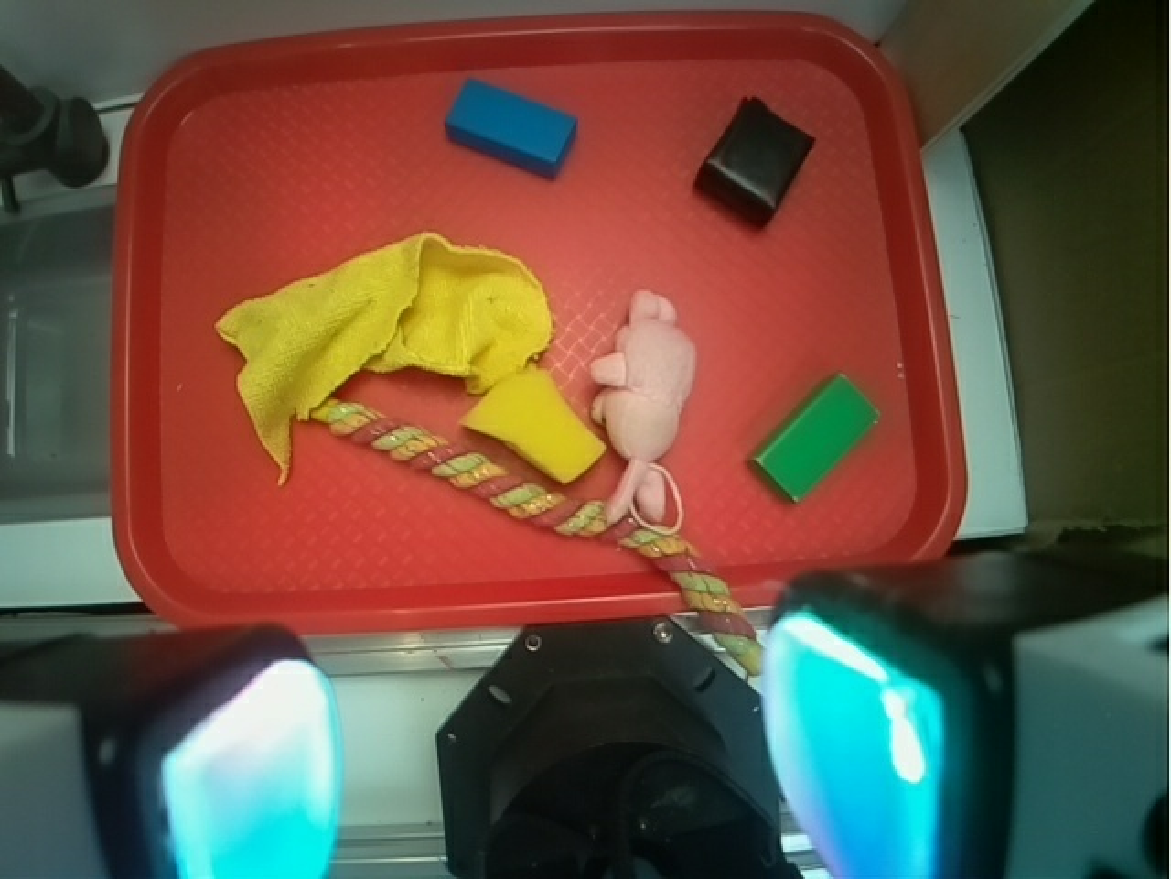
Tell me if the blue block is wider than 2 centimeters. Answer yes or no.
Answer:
yes
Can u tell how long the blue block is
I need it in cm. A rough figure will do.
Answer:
6
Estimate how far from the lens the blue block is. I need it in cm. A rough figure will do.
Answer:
29
